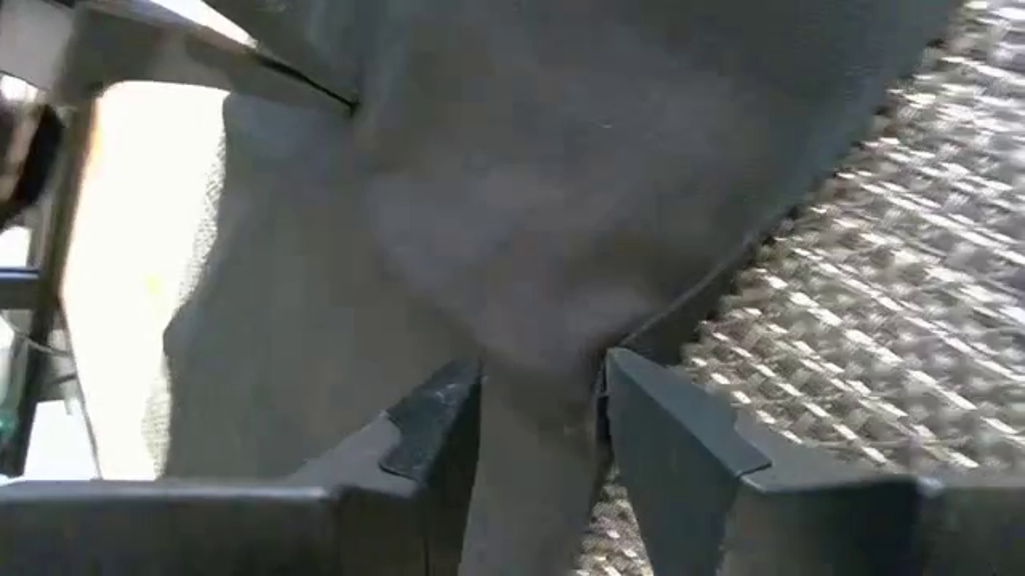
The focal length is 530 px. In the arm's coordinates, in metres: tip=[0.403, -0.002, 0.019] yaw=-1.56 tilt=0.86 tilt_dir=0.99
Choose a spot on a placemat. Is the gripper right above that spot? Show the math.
Placemat: at (867, 320)
Spot straight below the gripper: (601, 373)
Gap right in the image: about 0.051 m
Gap up in the image: about 0.011 m
Image right, in the arm's axes = (cos(yaw), sin(yaw)) = (cos(-1.56), sin(-1.56)) = (0.011, -1.000)
Image up, in the arm's axes = (-sin(yaw), cos(yaw)) = (1.000, 0.011)
Move = gap right * image right + gap up * image up = 0.051 * (0.011, -1.000) + 0.011 * (1.000, 0.011) = (0.012, -0.051) m
New position = tip + move = (0.403, -0.002) + (0.012, -0.051) = (0.415, -0.053) m
Length of the move = sqrt(0.012^2 + (-0.051)^2) = 0.052 m
Lined up (within 0.02 m)? 0.052 >= 0.02, so no
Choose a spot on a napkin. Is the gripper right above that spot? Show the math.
Napkin: at (537, 376)
Spot straight below the gripper: (601, 373)
Gap right in the image: about -0.018 m
Gap up in the image: about -0.002 m
Image right, in the arm's axes = (cos(yaw), sin(yaw)) = (cos(-1.56), sin(-1.56)) = (0.011, -1.000)
Image up, in the arm's axes = (-sin(yaw), cos(yaw)) = (1.000, 0.011)
Move = gap right * image right + gap up * image up = -0.018 * (0.011, -1.000) + (-0.002) * (1.000, 0.011) = (-0.002, 0.018) m
New position = tip + move = (0.403, -0.002) + (-0.002, 0.018) = (0.401, 0.016) m
Length of the move = sqrt((-0.002)^2 + 0.018^2) = 0.018 m
Lined up (within 0.02 m)? 0.018 < 0.02, so yes
